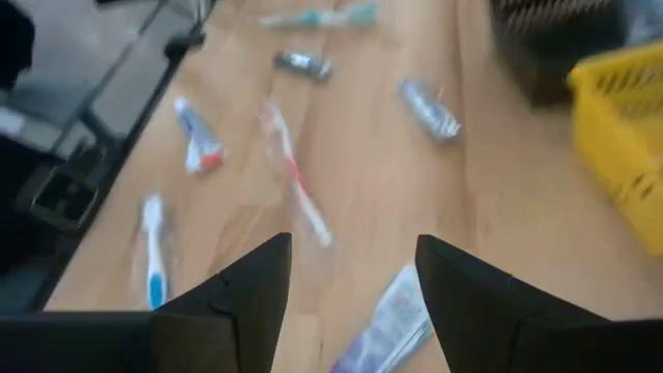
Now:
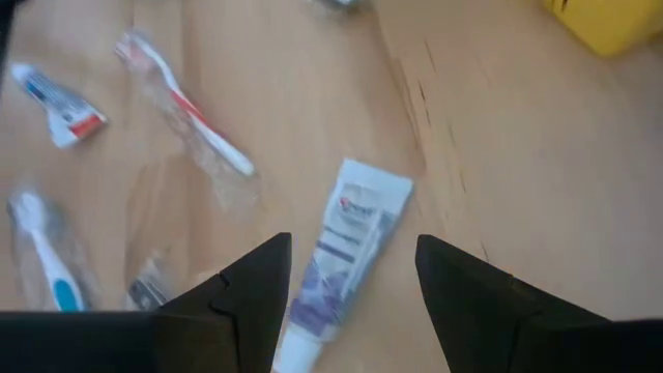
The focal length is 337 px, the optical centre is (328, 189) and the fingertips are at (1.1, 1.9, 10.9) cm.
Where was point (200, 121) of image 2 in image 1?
[302, 188]
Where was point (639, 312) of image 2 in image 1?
out of view
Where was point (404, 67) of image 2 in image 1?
[476, 203]
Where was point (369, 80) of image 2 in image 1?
[444, 203]
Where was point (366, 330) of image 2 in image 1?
out of view
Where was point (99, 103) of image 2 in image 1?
[226, 143]
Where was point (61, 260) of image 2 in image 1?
[161, 257]
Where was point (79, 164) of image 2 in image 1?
[197, 186]
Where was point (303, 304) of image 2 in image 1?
[343, 368]
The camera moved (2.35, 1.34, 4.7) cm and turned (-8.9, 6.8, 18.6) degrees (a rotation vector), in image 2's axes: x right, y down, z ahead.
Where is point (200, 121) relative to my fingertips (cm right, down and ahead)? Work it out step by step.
In image 1: (302, 188)
Lens distortion: small
Corrected for the turn = (302, 188) rotated by (8.9, -6.8, -18.6) degrees = (254, 151)
Disparity in x = 254 - 200 = 54 px
Pixels from centre = 254 - 328 = -74 px
Depth = (focal length * move right - pixels from centre * move ahead) / disparity = (337 * 2.35 - (-74) * 4.7) / 54 = (791.95 - (-347.8)) / 54 = 1139.75 / 54 = 21.1 cm
Right of the camera = (x - centre x) * depth / focal length = (200 - 328) * 21.1 / 337 = -8.0 cm
Down from the camera = (y - centre y) * depth / focal length = (121 - 189) * 21.1 / 337 = -4.3 cm
From the fingertips = (right, down, depth) - fingertips = (-8.0, -4.3, 21.1) - (1.1, 1.9, 10.9) = (-9.1, -6.2, 10.2) cm
Between the fingers? no
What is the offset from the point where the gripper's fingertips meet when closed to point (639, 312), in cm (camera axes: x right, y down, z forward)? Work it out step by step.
In image 1: out of view, so can't triangulate
Estimated depth: about 12.7 cm
Right of the camera = (x - centre x) * depth / focal length = (639 - 328) * 12.7 / 337 = 11.7 cm
Down from the camera = (y - centre y) * depth / focal length = (312 - 189) * 12.7 / 337 = 4.6 cm
From the fingertips = (right, down, depth) - fingertips = (11.7, 4.6, 12.7) - (1.1, 1.9, 10.9) = (10.6, 2.7, 1.8) cm
Between the fingers? no
